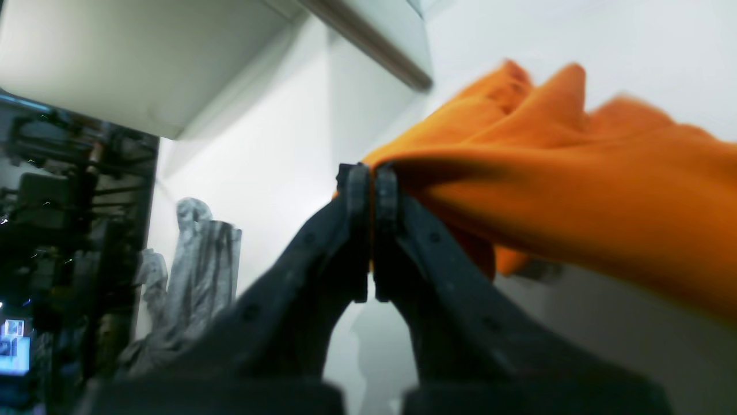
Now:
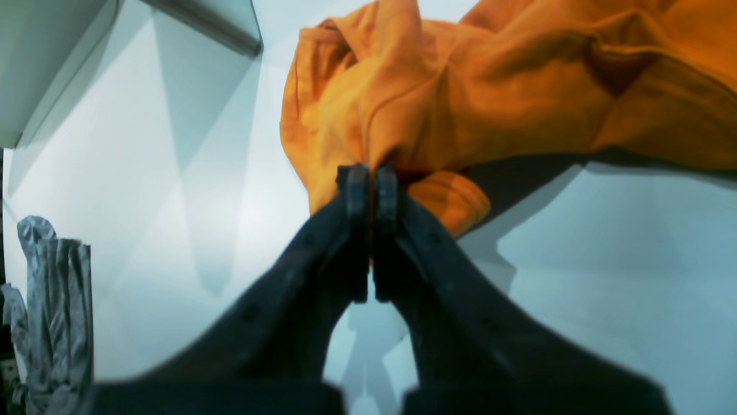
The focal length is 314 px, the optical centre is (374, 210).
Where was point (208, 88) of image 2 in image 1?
[372, 113]
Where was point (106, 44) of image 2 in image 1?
[277, 67]
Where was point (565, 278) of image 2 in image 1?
out of view
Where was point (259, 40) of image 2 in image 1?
[430, 78]
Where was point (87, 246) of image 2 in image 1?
[239, 230]
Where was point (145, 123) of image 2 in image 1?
[307, 136]
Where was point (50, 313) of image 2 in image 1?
[197, 280]
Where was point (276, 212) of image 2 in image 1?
hidden
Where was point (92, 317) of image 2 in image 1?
[235, 289]
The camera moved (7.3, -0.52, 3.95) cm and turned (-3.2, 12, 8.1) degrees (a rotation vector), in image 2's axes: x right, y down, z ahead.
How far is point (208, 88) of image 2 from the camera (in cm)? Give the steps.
In image 1: (372, 113)
Lens distortion: small
Corrected for the turn = (372, 113) rotated by (3.2, -12, -8.1) degrees = (289, 96)
Parallax in x = 289 - 208 = 81 px
Pixels from centre = 289 - 374 = -85 px
Depth = (focal length × move right - pixels from centre × move ahead) / parallax = (314 × 7.3 - (-85) × 3.95) / 81 = (2292.2 - (-335.75)) / 81 = 2627.95 / 81 = 32.4 cm
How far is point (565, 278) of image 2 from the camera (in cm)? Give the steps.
In image 1: out of view, so can't triangulate
Depth ≈ 16.9 cm
